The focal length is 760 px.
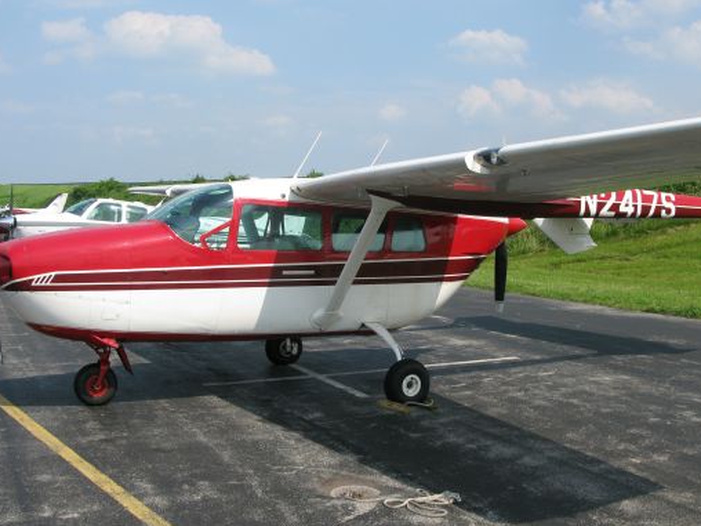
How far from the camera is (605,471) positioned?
5.96m

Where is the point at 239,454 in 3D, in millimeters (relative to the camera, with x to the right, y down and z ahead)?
(-911, 1573, 6293)

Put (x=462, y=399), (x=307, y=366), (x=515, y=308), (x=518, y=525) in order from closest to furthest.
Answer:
(x=518, y=525) → (x=462, y=399) → (x=307, y=366) → (x=515, y=308)

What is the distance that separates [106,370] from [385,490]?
3578 millimetres

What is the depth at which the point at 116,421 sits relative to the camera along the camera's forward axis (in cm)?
723

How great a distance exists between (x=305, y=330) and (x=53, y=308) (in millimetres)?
2626

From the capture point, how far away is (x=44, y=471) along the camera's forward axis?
5.81 m

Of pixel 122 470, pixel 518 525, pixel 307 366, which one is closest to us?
pixel 518 525

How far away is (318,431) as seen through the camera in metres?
7.00

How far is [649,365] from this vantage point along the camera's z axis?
10183 mm

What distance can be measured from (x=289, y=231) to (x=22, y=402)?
10.6 feet

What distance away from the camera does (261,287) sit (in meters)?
7.94

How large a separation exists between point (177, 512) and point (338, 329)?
3.69 meters

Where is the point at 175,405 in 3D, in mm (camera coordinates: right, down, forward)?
(-1802, 1466, 7919)

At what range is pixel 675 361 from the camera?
10.5 metres

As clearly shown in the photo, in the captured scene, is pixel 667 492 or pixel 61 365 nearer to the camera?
pixel 667 492

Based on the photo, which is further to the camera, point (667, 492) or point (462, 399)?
point (462, 399)

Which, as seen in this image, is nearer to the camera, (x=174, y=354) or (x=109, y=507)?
(x=109, y=507)

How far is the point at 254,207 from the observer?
7973mm

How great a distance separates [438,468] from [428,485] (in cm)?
38

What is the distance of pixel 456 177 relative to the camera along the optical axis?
6640 mm

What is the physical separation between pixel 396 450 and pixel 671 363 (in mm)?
5517

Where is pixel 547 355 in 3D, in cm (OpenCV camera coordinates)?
(281, 132, 1081)
